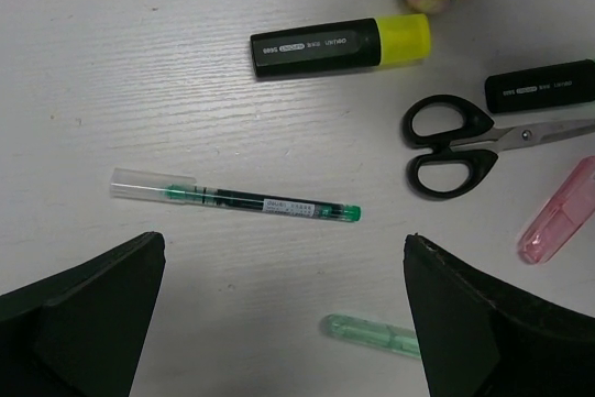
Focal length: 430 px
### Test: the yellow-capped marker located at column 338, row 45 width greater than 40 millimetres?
no

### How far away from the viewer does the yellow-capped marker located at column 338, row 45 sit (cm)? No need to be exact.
~24 centimetres

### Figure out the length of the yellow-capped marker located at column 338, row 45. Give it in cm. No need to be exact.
~10 centimetres

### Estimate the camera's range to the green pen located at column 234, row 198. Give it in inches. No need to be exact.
~10 inches

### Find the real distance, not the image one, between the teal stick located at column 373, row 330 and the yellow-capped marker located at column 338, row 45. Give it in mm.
~165 millimetres

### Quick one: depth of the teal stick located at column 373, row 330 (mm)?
~252 millimetres

